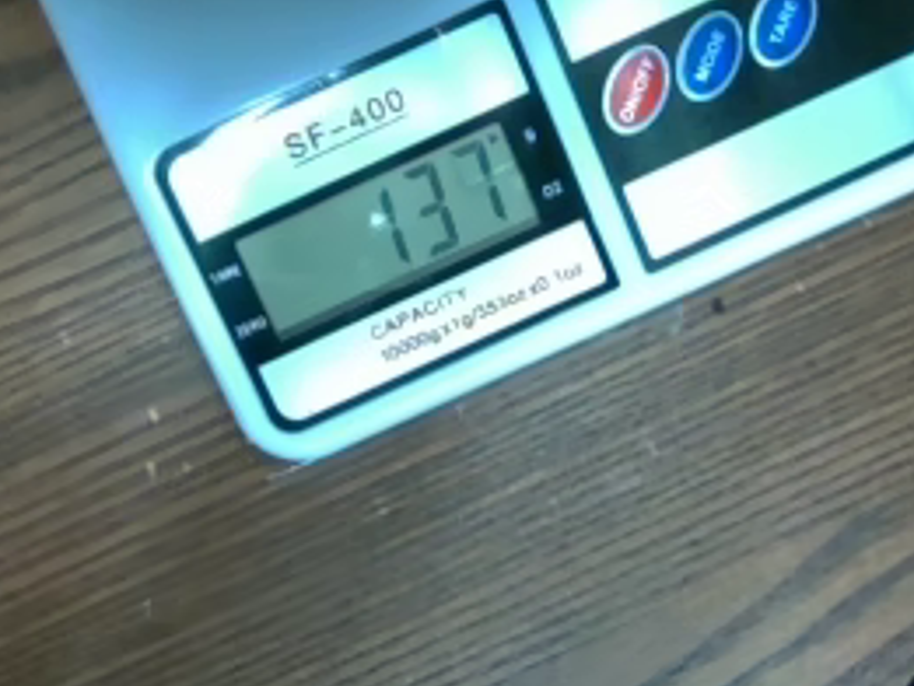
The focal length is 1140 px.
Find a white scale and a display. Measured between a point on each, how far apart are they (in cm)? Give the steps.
White scale: pixel (481, 117), depth ≈ 20.3 cm
Display: pixel (428, 211), depth ≈ 20.5 cm
Gap in the image plane ≈ 1.9 cm
Depth gap = 20.5 - 20.3 = 0.2 cm
Total distance = √(gap in the image plane² + depth gap²) = √(1.9² + 0.2²) = 1.9 cm
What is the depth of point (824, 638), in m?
0.227
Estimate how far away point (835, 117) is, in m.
0.206
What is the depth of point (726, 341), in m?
0.224
